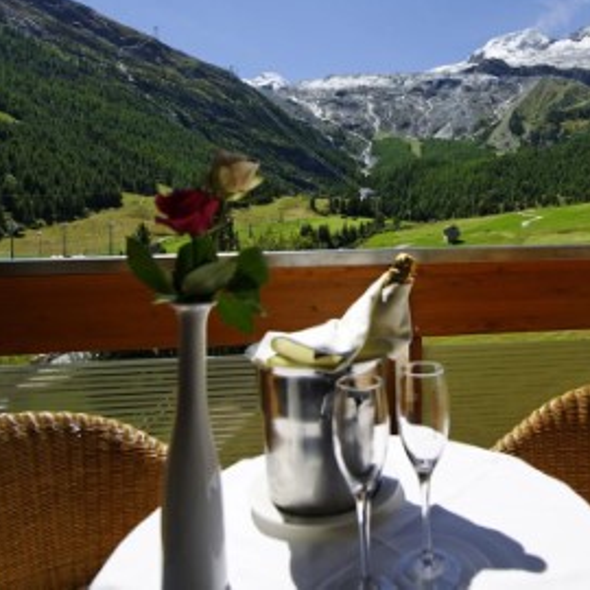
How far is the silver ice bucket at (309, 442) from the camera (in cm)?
96.2
